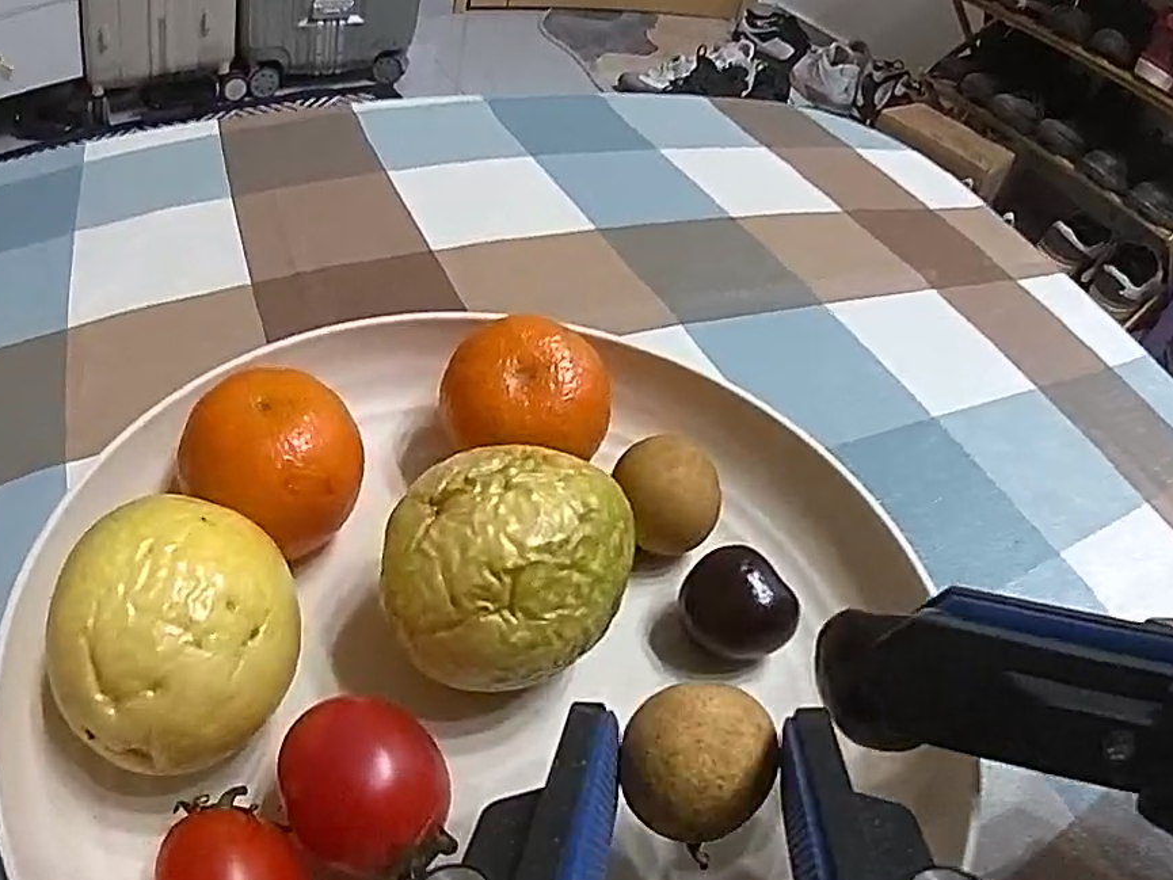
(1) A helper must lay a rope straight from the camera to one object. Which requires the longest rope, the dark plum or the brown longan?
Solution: the dark plum
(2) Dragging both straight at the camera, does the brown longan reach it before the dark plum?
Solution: yes
